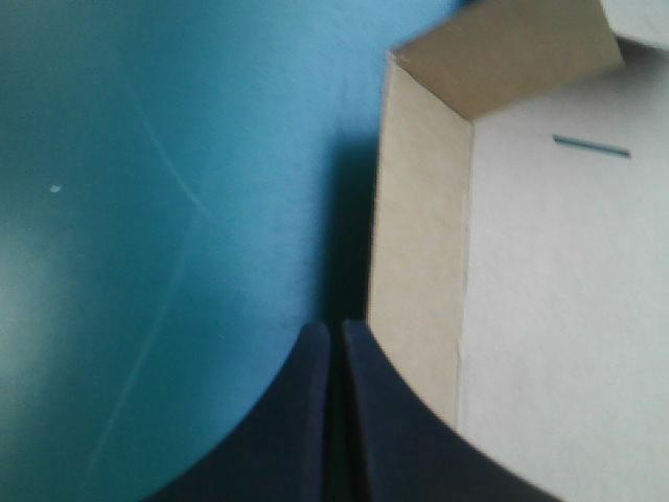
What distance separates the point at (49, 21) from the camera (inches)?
It's about 11.0 in away.
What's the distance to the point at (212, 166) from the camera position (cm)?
About 29.2 cm.
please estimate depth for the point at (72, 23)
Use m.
0.283 m or so.
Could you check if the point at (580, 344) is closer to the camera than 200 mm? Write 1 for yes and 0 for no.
0
